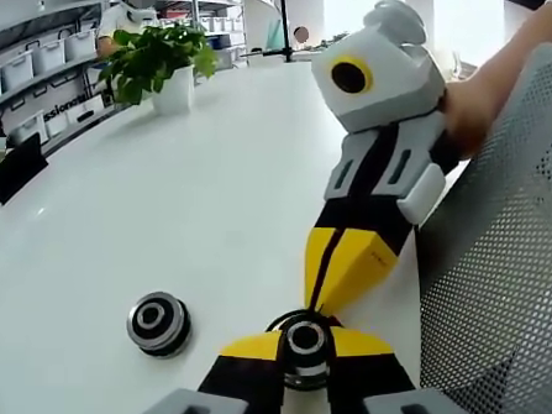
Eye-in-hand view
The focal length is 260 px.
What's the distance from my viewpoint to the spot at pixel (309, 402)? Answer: 106 mm.
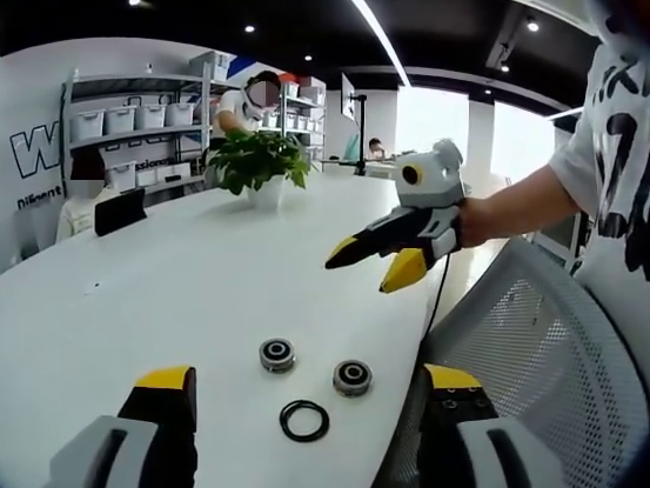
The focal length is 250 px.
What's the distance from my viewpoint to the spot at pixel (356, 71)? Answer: 4454 mm.
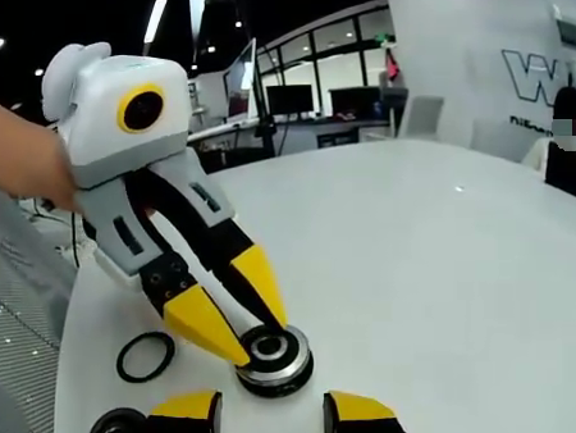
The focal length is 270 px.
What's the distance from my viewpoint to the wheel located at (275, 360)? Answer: 121 mm.
